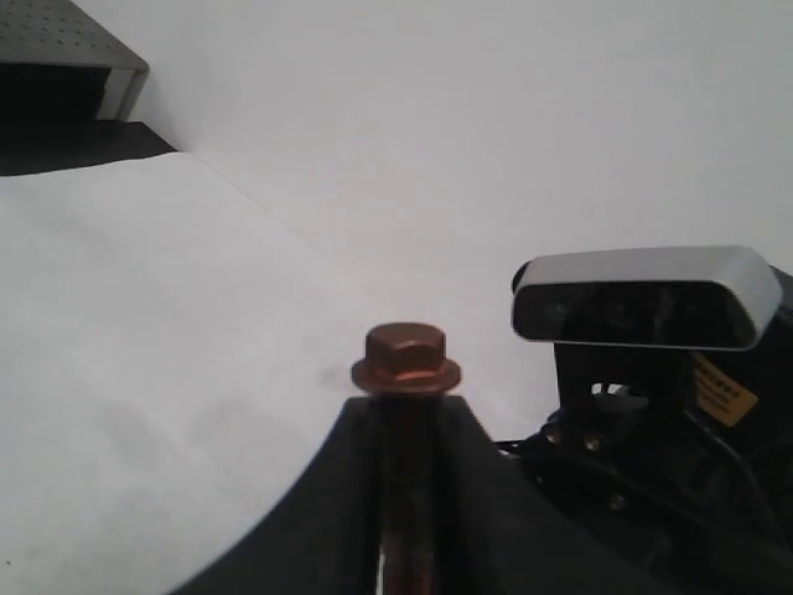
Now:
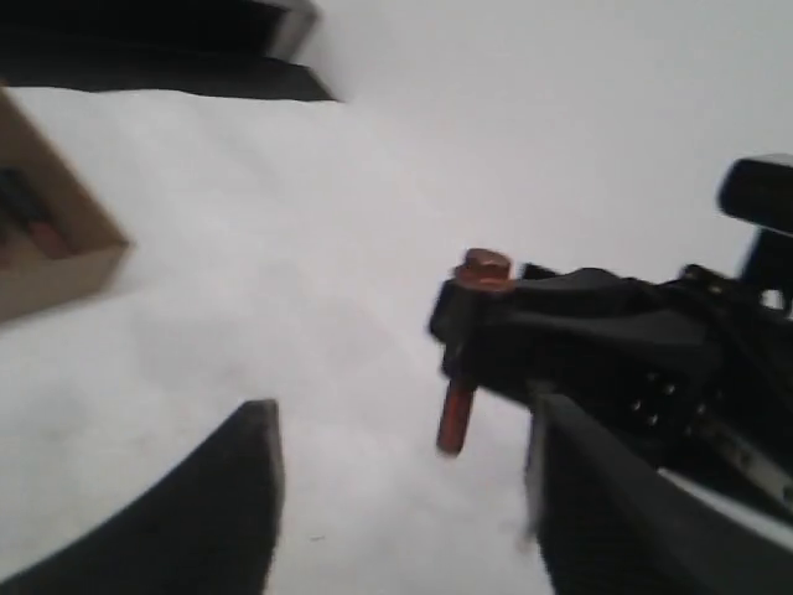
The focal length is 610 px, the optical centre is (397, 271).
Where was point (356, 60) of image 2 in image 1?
[192, 107]
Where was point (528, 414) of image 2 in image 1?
on the gripper
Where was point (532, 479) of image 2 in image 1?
on the gripper
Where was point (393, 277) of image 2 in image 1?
[269, 323]
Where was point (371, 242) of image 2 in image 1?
[239, 292]
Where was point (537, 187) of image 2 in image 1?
[397, 203]
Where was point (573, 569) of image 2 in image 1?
on the gripper
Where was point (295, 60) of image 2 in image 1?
[127, 117]
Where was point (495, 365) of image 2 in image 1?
moved
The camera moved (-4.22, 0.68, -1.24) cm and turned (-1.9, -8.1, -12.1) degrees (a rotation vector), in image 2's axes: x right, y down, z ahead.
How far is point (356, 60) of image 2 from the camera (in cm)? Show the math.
In image 1: (192, 107)
Lens distortion: small
Without the rotation = (192, 107) rotated by (1.9, 8.1, 12.1) degrees = (322, 61)
Parallax in x = 322 − 356 = -34 px
Pixels from centre = 322 − 397 = -75 px
Depth = (focal length × move right − pixels from centre × move ahead) ÷ parallax = (610 × (-4.22) − (-75) × (-1.24)) ÷ (-34) = (-2574.2 − 93) ÷ (-34) = -2667.2 ÷ (-34) = 78.4 cm
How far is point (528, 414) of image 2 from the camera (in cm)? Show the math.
In image 1: it moves with the camera, so can't triangulate
Depth by eye ≈ 10.5 cm
